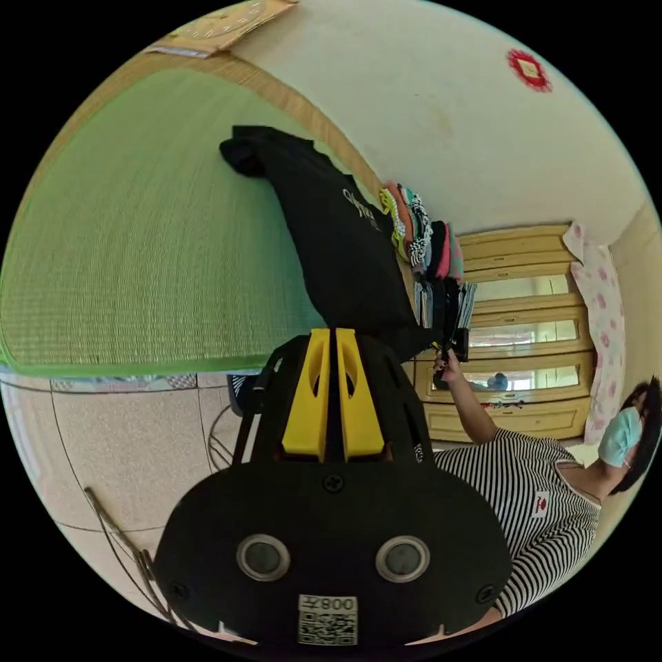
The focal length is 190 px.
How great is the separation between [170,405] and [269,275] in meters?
0.647

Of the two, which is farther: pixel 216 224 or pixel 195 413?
pixel 195 413

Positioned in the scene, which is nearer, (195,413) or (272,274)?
(272,274)

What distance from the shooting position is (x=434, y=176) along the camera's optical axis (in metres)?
0.798

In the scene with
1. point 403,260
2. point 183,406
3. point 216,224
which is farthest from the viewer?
point 403,260

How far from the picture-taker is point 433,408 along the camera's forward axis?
1521 mm

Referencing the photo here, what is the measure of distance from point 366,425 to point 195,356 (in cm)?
22.5

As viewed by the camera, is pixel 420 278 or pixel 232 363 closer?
pixel 232 363

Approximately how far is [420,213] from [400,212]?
0.317 feet

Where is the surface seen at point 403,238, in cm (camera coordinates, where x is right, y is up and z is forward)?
(32.4, 46.8, 82.1)

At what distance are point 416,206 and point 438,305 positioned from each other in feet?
1.939

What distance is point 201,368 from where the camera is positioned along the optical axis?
20.4 cm

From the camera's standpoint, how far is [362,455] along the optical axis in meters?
0.061

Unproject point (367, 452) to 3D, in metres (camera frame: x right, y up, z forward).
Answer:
(0.011, -0.040, 0.061)

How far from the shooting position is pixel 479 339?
131.9 centimetres

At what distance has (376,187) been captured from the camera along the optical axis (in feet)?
2.700

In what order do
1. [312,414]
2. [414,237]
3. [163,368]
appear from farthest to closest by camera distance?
[414,237] → [163,368] → [312,414]

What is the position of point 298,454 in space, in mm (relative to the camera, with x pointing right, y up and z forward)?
(-13, -41, 61)

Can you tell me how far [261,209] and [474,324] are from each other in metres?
1.654

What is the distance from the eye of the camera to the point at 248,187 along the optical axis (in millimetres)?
271

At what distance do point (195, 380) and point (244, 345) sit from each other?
562mm

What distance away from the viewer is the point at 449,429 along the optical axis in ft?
4.737

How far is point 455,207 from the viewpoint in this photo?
1046 millimetres
